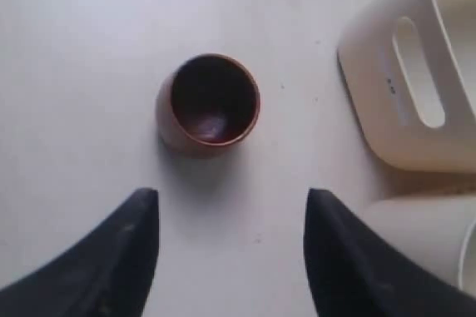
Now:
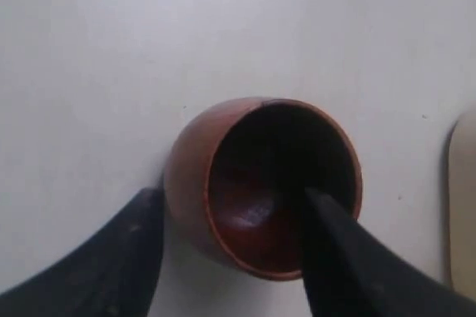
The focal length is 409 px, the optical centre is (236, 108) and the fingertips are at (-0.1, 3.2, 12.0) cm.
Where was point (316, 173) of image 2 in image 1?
[238, 93]
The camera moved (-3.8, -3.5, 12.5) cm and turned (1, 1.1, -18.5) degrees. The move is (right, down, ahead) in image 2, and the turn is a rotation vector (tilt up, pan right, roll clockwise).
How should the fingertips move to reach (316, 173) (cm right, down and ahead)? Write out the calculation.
Match in image 1: (238, 93)
Lens distortion: small
Corrected for the turn = (238, 93) rotated by (-1, -1.1, 18.5) degrees = (234, 100)
Parallax in x = 234 − 316 = -82 px
Pixels from centre = 234 − 236 = -2 px
Depth = (focal length × move right − pixels from centre × move ahead) / parallax = (409 × (-3.8) − (-2) × 12.5) / (-82) = (-1554.2 − (-25)) / (-82) = -1529.2 / (-82) = 18.6 cm
Right of the camera = (x − centre x) × depth / focal length = (316 − 236) × 18.6 / 409 = 3.6 cm
Down from the camera = (y − centre y) × depth / focal length = (173 − 108) × 18.6 / 409 = 3.0 cm
Offset = (right, down, depth) − fingertips = (3.6, 3.0, 18.6) − (-0.1, 3.2, 12.0) = (3.7, -0.2, 6.6) cm
Would closing now pinch that exact spot? no
